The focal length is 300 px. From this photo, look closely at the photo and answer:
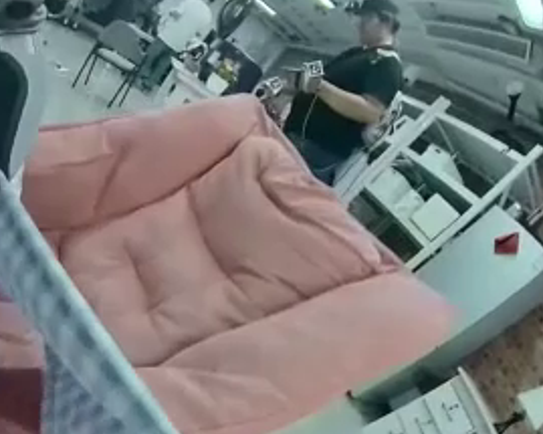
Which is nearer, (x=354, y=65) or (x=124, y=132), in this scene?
(x=124, y=132)

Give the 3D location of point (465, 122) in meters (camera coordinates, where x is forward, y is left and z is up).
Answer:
(3.019, -1.935, 1.028)

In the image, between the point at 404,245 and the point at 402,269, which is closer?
the point at 402,269

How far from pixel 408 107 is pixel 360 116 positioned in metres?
1.615

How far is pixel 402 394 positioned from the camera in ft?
6.830

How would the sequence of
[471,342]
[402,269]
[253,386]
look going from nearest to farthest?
[253,386]
[402,269]
[471,342]

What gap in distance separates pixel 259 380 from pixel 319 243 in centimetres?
25.9

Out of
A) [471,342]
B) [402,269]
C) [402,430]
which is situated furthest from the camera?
[471,342]

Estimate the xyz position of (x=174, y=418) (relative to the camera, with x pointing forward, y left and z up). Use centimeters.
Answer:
(21.3, 8.0, -17.2)

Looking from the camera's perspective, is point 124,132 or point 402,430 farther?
point 402,430

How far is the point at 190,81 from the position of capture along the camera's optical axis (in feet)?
3.876

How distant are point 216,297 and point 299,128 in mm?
1460

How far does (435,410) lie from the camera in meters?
1.487

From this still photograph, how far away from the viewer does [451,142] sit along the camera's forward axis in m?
2.779

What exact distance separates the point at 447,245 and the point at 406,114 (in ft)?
5.024

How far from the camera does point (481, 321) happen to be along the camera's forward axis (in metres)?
1.649

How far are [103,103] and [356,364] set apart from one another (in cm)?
339.9

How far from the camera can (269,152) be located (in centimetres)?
60.5

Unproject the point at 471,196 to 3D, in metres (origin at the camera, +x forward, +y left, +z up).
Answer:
(2.029, -1.353, 0.199)

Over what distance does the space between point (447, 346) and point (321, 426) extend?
3.066 ft

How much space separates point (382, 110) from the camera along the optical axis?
1.635 m

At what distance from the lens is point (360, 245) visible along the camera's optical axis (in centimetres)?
47.2

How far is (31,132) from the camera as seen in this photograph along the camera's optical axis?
0.183 metres
